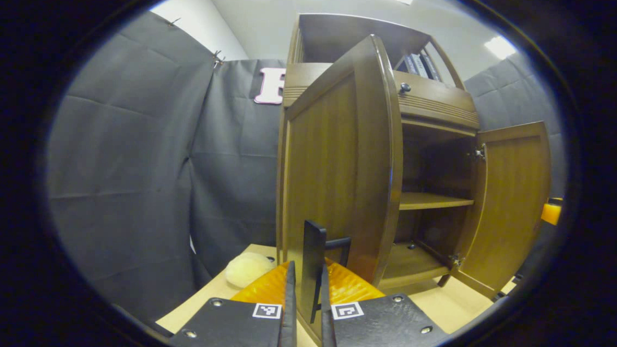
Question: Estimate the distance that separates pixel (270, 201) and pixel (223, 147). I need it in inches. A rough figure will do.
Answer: My estimate is 3 in.

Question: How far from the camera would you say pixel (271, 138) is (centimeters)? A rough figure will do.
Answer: 18 cm, roughly.

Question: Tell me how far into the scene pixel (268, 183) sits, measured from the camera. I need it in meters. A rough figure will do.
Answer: Looks like 0.18 m.

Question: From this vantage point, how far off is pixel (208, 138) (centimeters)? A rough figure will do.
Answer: Pixel (208, 138) sits about 18 cm away.

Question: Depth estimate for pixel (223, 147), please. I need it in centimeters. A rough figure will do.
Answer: Pixel (223, 147) sits about 18 cm away.

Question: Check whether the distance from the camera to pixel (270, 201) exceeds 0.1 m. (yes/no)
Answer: Yes

